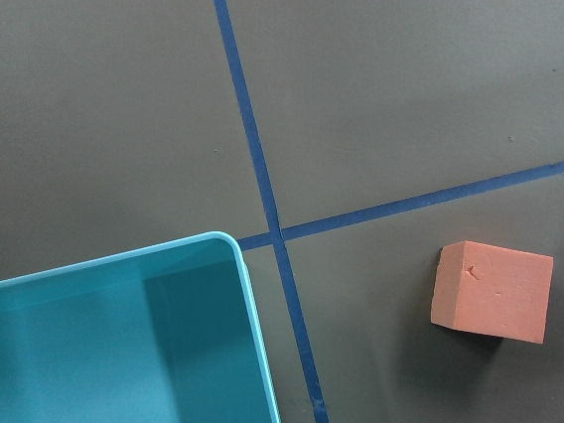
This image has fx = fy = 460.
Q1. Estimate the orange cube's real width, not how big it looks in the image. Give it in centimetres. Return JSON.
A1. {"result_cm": 8}

